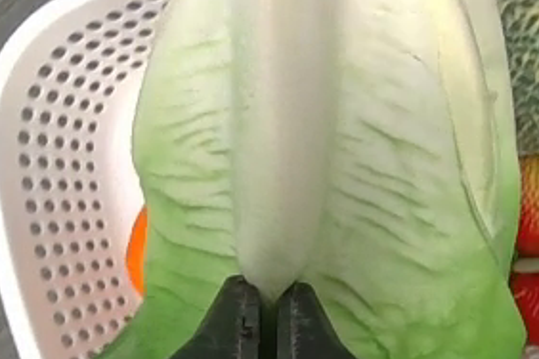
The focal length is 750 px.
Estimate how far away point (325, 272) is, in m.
0.142
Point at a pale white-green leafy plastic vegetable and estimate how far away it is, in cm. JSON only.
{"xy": [325, 125], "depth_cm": 13.7}
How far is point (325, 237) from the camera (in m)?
0.141
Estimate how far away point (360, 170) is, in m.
0.141
